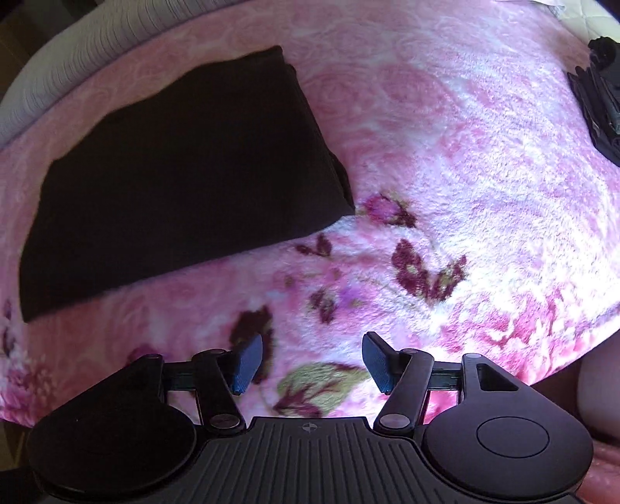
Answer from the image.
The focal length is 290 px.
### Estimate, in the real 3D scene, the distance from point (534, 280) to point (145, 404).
Looks like 32.9 centimetres.

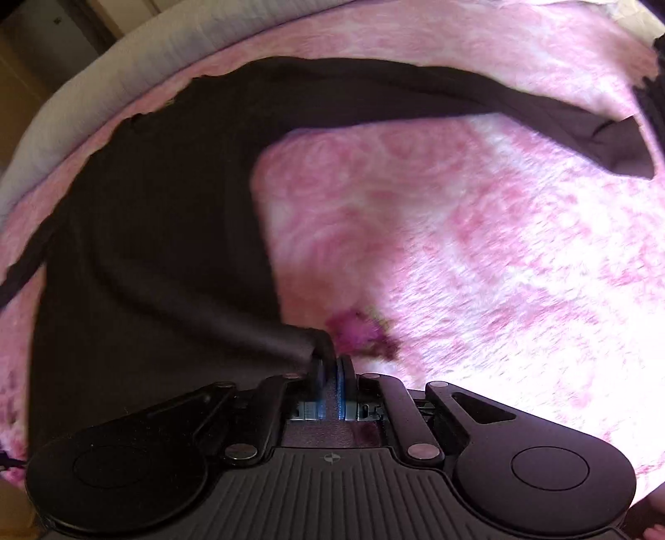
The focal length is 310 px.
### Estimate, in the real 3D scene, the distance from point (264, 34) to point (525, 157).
Looks like 57.3 centimetres.

